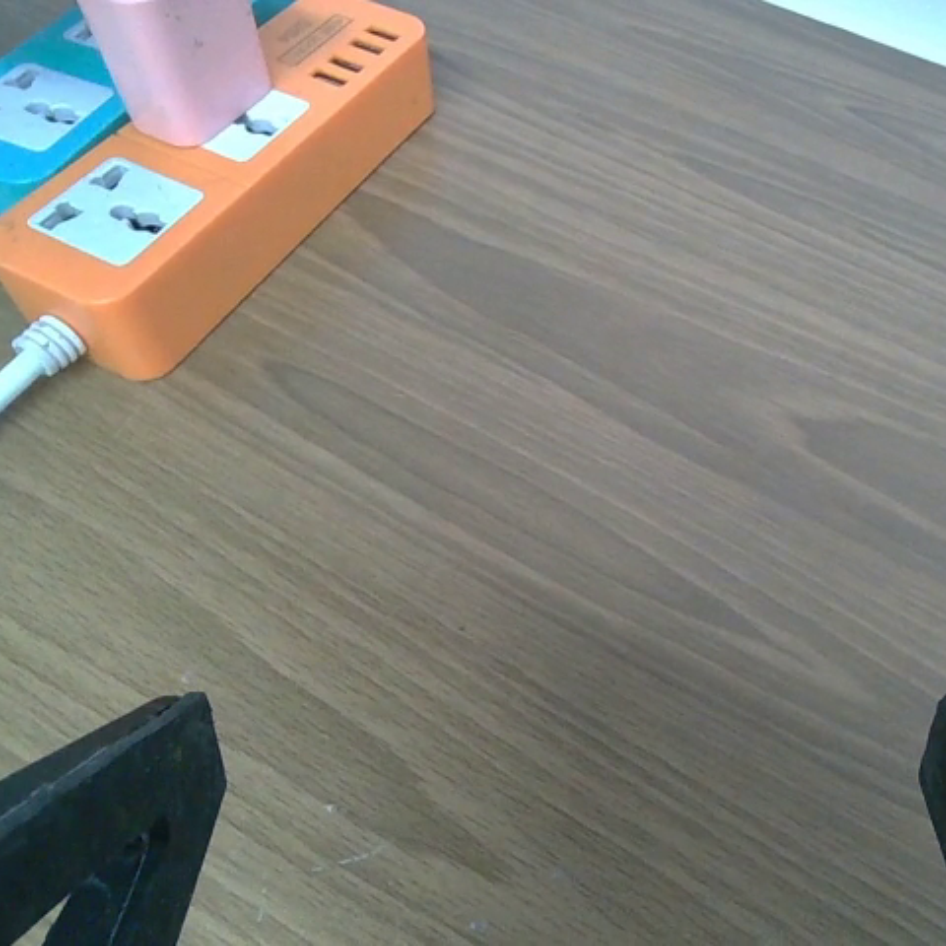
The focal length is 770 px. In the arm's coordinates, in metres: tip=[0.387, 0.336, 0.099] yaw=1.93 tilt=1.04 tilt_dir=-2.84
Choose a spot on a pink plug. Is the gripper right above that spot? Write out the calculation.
Pink plug: pixel (174, 60)
Spot straight below the gripper: (543, 841)
Gap right in the picture ≈ -0.105 m
Gap up in the picture ≈ 0.183 m
Picture right, in the arm's axes = (cos(yaw), sin(yaw)) = (cos(1.93), sin(1.93)) = (-0.352, 0.936)
Picture up, in the arm's axes = (-sin(yaw), cos(yaw)) = (-0.936, -0.352)
Move = gap right × picture right + gap up × picture up = -0.105 × (-0.352, 0.936) + 0.183 × (-0.936, -0.352) = (-0.134, -0.163) m
New position = tip + move = (0.387, 0.336) + (-0.134, -0.163) = (0.253, 0.173) m
Length of the move = √((-0.134)² + (-0.163)²) = 0.211 m
Lined up (within 0.02 m)? 0.211 ≥ 0.02, so no
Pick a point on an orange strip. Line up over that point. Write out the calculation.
Orange strip: pixel (213, 215)
Spot straight below the gripper: (543, 841)
Gap right in the picture ≈ -0.095 m
Gap up in the picture ≈ 0.152 m
Picture right, in the arm's axes = (cos(yaw), sin(yaw)) = (cos(1.93), sin(1.93)) = (-0.352, 0.936)
Picture up, in the arm's axes = (-sin(yaw), cos(yaw)) = (-0.936, -0.352)
Move = gap right × picture right + gap up × picture up = -0.095 × (-0.352, 0.936) + 0.152 × (-0.936, -0.352) = (-0.109, -0.142) m
New position = tip + move = (0.387, 0.336) + (-0.109, -0.142) = (0.278, 0.194) m
Length of the move = √((-0.109)² + (-0.142)²) = 0.179 m
Lined up already (within 0.02 m)? 0.179 ≥ 0.02, so no
